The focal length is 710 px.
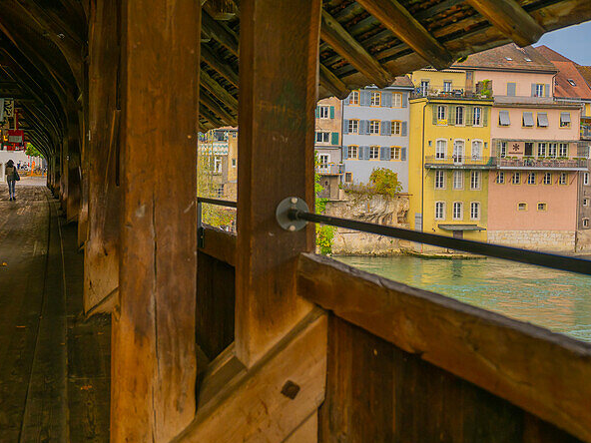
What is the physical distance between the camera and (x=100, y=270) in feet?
19.3

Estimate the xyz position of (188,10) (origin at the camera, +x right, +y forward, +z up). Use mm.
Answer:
(-371, 2427, 727)

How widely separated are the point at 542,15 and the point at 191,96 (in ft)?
4.09

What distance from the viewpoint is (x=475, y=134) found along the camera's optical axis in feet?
159

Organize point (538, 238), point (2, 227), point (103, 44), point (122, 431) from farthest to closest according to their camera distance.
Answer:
point (538, 238) → point (2, 227) → point (103, 44) → point (122, 431)

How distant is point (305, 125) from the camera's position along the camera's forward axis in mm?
2608

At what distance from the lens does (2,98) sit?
18.6 metres

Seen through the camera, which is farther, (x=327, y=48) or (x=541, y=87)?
(x=541, y=87)

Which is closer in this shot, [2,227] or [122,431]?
[122,431]

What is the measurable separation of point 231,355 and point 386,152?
157ft

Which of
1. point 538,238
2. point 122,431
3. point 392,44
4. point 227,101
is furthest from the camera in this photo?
point 538,238

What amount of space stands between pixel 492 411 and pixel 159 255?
1.31 metres

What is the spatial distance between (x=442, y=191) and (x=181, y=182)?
4676cm

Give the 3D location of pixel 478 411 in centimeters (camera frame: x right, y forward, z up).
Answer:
(42, 166, -44)

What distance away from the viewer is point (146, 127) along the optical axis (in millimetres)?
2414

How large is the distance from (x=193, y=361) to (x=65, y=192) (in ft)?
46.2

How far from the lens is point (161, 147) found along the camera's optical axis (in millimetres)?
2439

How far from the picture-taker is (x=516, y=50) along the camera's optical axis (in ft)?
170

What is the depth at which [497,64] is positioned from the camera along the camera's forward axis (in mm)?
48570

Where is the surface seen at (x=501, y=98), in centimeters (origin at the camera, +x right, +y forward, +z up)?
(1450, 5073, 870)

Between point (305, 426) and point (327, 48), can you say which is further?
point (327, 48)

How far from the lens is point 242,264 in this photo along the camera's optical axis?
263 cm

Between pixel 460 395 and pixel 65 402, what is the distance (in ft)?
8.49
